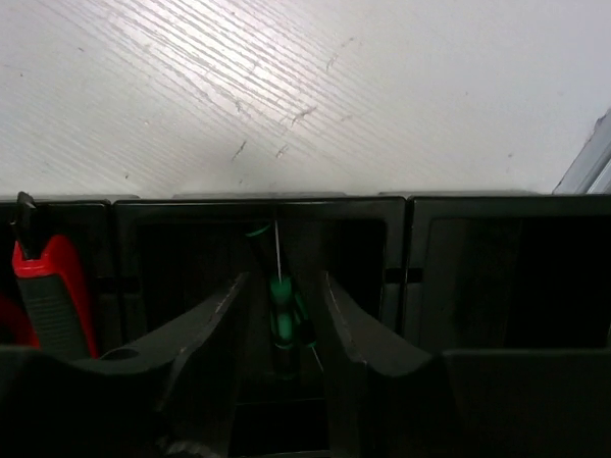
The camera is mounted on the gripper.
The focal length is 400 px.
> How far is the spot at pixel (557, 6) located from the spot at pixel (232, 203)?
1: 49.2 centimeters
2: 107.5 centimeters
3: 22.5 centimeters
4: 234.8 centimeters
3: 22.5 centimeters
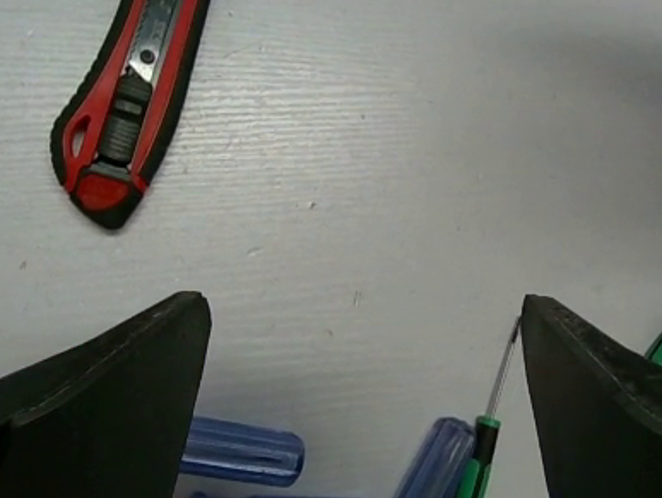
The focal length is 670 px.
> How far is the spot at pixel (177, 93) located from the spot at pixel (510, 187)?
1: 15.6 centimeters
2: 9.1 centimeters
1: 15.6 centimeters
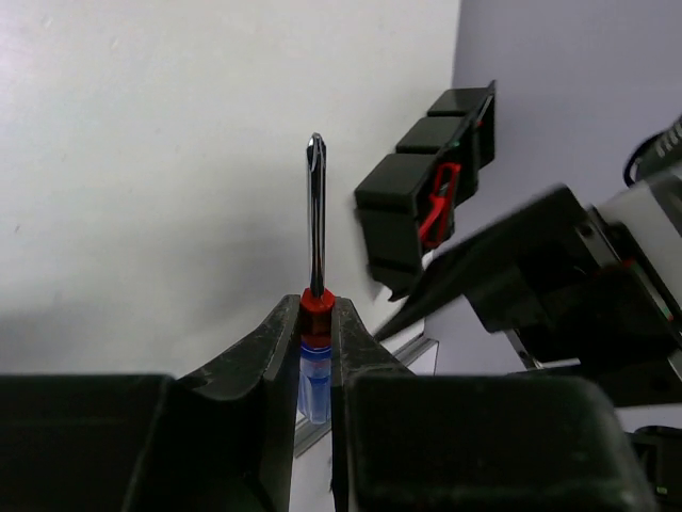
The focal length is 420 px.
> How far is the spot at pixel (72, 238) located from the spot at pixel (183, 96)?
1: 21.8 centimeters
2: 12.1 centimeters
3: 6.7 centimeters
2: 12.1 centimeters
